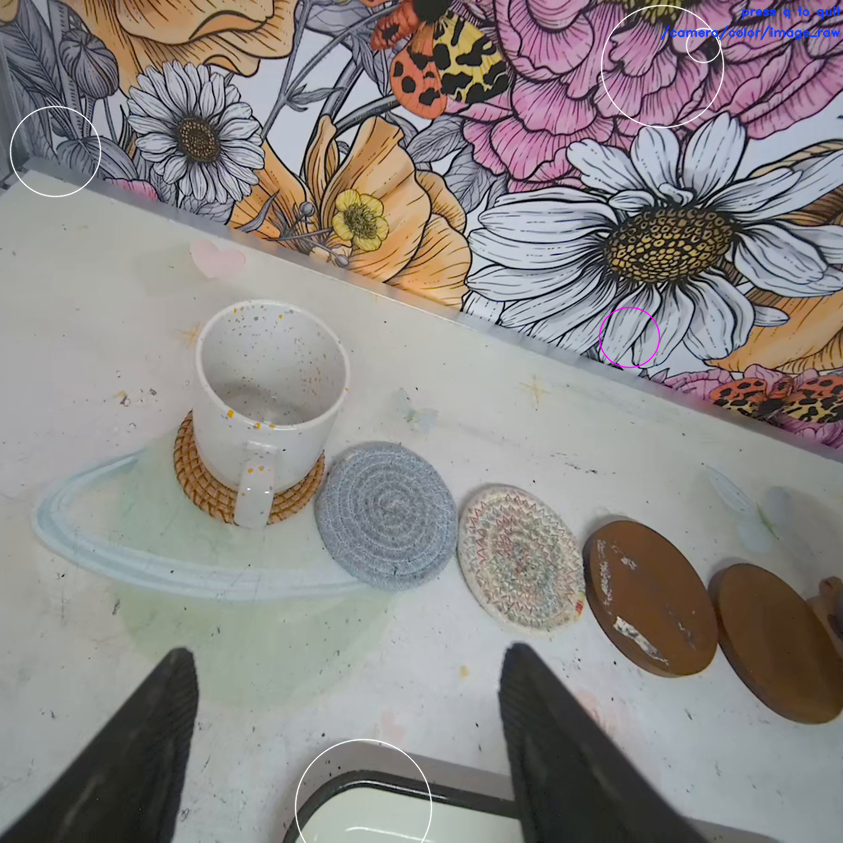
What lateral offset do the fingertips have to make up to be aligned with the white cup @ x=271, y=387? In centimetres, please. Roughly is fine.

Best guess: 6 cm to the left.

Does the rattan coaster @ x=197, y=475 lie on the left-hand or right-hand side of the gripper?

Hmm, left.

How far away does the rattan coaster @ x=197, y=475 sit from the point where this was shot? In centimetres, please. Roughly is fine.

I'd estimate 32 cm.

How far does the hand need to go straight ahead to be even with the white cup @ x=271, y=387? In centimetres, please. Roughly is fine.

That'd be 26 cm.

